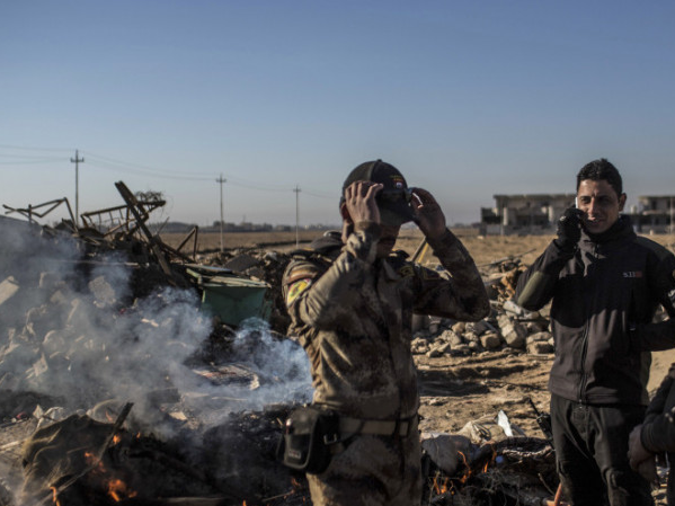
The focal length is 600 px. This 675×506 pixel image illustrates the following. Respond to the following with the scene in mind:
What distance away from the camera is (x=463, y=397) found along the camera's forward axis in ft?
25.7

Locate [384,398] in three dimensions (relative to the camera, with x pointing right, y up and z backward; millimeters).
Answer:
(185, -560, -2281)

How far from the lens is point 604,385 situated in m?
2.66

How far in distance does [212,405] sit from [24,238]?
7020 mm

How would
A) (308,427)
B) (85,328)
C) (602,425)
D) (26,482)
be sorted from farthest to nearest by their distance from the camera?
1. (85,328)
2. (26,482)
3. (602,425)
4. (308,427)

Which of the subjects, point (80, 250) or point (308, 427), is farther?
point (80, 250)

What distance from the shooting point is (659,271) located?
108 inches

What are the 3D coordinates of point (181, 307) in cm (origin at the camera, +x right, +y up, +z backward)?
(-234, -83, -927)

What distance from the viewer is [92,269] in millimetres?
9623

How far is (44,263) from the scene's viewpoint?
31.9 ft

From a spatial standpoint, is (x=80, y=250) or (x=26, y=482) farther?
(x=80, y=250)

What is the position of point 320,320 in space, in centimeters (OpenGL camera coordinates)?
(-6, -25, -218)

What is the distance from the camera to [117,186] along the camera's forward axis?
10.2m

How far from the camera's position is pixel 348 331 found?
2.27 m

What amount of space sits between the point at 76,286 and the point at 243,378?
4.99 m

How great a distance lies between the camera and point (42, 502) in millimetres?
3308

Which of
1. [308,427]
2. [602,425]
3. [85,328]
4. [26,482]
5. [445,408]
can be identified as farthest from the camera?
[85,328]

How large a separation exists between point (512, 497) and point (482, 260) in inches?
875

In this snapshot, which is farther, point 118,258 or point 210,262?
point 210,262

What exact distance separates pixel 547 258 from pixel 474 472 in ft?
5.43

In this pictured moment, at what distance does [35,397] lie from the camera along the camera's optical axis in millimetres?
7745

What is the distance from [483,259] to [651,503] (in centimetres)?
2385

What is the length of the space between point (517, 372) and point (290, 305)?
24.4 feet
